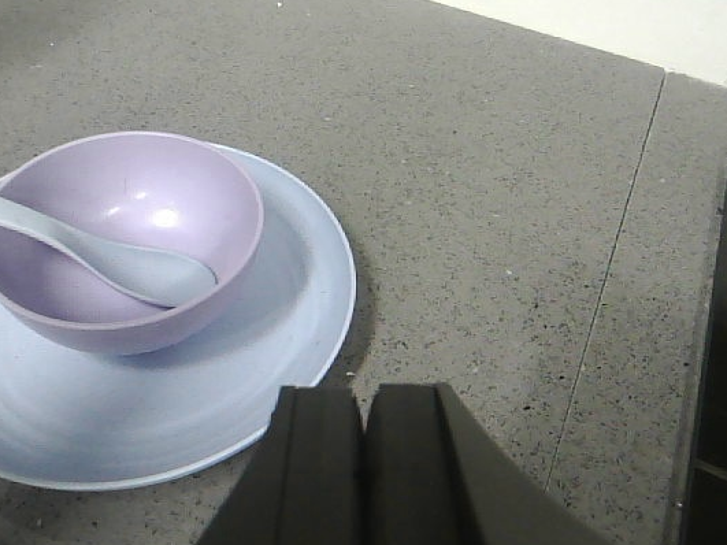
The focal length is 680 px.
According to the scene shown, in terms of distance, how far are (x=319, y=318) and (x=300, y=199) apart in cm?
8.0

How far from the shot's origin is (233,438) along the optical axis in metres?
0.30

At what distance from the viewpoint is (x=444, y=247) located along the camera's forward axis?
1.380ft

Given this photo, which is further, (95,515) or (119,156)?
(119,156)

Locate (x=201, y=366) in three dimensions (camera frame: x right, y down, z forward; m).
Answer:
(-0.081, 0.047, 0.342)

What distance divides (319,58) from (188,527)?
385 millimetres

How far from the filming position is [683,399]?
1.193 feet

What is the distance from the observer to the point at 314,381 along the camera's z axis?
0.32 metres

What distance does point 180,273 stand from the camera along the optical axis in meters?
0.38

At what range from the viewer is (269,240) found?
0.40m

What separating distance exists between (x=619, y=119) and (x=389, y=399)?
486 millimetres

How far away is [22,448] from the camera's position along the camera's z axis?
0.30 meters

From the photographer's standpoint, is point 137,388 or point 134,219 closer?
point 137,388

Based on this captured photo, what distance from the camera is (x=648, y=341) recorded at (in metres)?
0.39

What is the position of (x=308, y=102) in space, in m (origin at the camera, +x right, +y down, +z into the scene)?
(-0.041, -0.129, 0.509)

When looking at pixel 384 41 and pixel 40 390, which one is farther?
pixel 384 41

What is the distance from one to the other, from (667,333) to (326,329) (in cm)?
19.8
